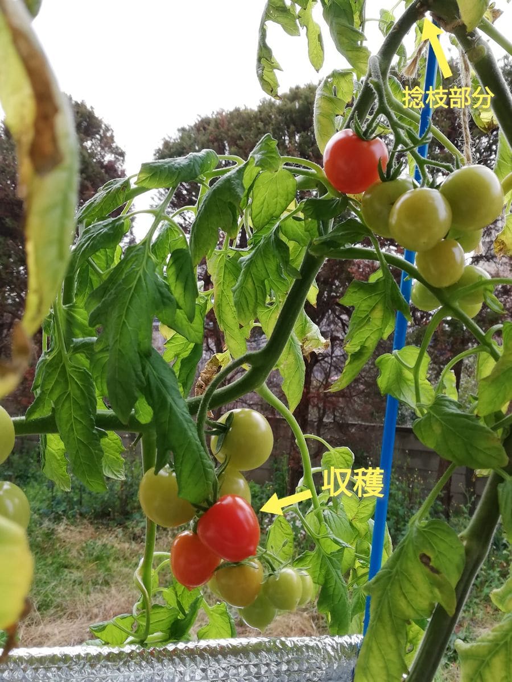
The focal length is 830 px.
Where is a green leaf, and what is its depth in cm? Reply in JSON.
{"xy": [128, 323], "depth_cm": 47.0}
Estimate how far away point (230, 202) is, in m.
0.50
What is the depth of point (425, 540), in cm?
48.4
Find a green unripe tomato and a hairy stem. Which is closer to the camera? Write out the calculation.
Green unripe tomato: at (473, 197), depth ≈ 47.4 cm
Hairy stem: at (273, 344), depth ≈ 56.5 cm
Compare the depths: 47.4 < 56.5
Closer to the camera: green unripe tomato
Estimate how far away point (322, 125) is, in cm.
64.7
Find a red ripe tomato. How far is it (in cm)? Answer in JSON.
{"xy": [354, 161], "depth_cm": 49.9}
